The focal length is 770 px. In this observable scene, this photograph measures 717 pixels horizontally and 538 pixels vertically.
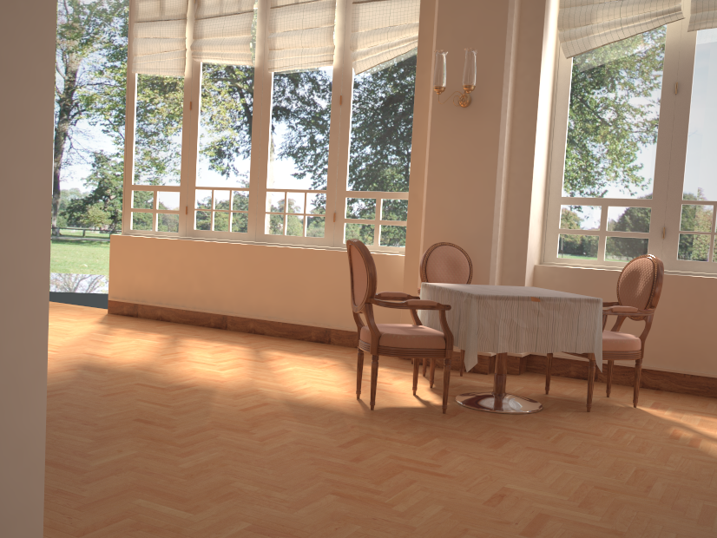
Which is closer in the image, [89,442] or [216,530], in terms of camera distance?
[216,530]

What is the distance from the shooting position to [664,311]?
5244mm

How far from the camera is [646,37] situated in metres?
5.44

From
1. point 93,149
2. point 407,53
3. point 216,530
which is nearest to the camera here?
point 216,530

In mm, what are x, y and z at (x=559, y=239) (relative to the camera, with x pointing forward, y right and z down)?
(5745, 1498, -223)

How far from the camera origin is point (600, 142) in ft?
18.4

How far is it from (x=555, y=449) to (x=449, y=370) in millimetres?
791

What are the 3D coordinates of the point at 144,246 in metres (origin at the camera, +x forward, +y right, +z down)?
(7.55, -2.09, -0.22)

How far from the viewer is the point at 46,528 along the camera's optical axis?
7.73ft

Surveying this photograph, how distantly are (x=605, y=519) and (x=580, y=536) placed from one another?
22 centimetres

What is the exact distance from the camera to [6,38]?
173cm

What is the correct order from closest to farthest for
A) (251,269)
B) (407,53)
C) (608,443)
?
(608,443)
(407,53)
(251,269)

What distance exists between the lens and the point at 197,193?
742 cm

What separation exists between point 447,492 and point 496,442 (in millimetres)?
822

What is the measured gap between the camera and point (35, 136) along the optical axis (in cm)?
181

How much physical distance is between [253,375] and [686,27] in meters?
3.76

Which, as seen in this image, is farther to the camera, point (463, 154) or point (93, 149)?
point (93, 149)

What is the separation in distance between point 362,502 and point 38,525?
1190 mm

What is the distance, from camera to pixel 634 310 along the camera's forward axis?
14.7ft

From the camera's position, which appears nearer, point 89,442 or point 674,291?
point 89,442

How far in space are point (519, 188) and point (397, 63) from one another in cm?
163

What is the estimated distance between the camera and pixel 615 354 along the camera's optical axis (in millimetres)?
4467

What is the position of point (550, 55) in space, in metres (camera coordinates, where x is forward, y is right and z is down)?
(5.62, 1.39, -1.54)
